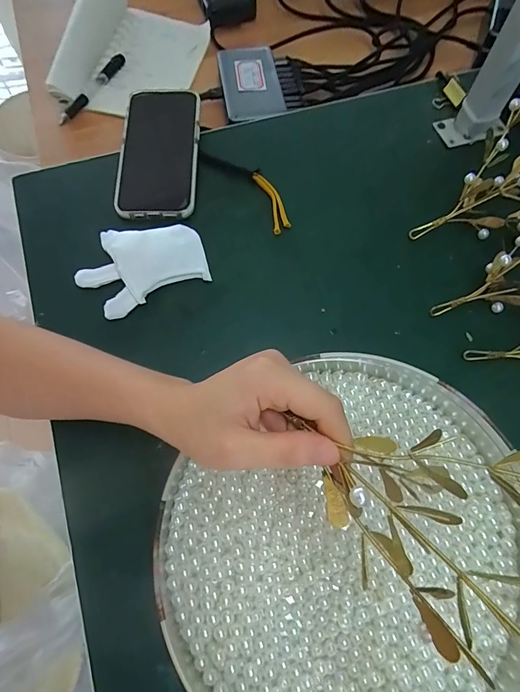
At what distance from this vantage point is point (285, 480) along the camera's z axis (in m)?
0.304

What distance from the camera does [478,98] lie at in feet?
1.364

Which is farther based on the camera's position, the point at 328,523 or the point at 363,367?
the point at 363,367

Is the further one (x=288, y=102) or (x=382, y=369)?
(x=288, y=102)

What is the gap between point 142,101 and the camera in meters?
0.441

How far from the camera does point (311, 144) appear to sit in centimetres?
47.5

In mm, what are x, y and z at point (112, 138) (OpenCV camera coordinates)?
(-185, -260, 503)

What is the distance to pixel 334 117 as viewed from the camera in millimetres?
474

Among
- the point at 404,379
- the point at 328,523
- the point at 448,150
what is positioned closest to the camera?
the point at 328,523

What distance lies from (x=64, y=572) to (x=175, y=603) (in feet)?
0.451

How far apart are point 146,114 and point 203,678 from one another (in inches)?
20.34

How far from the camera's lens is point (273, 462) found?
0.199 meters

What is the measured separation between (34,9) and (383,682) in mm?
907

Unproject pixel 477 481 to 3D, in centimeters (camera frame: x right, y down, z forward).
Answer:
(17.6, 11.0, 30.7)

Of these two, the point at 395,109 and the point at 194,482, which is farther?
the point at 395,109

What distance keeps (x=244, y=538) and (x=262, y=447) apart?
125 millimetres

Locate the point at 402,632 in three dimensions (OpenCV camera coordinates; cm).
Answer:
(10.1, 20.4, 26.5)

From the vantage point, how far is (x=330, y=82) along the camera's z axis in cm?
50.9

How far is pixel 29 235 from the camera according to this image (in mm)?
397

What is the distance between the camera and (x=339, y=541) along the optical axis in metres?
0.286

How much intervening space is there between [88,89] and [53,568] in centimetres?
56.0

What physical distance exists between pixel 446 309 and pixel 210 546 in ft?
0.963

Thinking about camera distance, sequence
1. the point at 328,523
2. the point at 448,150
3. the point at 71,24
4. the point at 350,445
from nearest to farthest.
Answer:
the point at 350,445 < the point at 328,523 < the point at 448,150 < the point at 71,24
